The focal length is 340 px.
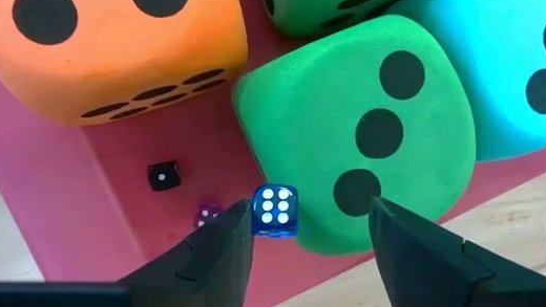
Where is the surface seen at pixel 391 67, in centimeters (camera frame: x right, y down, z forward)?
(4.0, -2.9, 11.4)

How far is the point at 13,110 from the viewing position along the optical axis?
6.83 inches

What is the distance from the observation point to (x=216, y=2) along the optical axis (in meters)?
0.11

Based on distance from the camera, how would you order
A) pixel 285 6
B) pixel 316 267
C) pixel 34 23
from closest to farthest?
pixel 34 23 < pixel 285 6 < pixel 316 267

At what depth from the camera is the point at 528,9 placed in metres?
0.12

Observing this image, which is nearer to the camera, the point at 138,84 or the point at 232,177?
the point at 138,84

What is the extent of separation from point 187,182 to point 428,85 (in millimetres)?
130

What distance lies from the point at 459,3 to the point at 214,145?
0.428 feet

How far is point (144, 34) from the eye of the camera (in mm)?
102

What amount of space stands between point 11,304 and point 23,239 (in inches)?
7.00

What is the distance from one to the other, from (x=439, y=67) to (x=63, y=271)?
20.5 cm

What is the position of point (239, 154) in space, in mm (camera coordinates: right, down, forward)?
(-18, 1, 190)

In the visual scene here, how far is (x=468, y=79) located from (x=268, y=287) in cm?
15.1

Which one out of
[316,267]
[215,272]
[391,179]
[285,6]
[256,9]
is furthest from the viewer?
[316,267]

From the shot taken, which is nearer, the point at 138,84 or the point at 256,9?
the point at 138,84

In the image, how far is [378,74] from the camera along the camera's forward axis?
0.373 ft

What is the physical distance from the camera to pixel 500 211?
218 millimetres

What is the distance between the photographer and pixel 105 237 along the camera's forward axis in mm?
185

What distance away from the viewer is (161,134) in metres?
0.18

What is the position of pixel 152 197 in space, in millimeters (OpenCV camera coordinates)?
(-65, 24, 186)

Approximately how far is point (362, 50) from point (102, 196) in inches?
5.93

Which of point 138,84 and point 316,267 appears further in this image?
point 316,267

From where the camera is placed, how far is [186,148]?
0.19 m
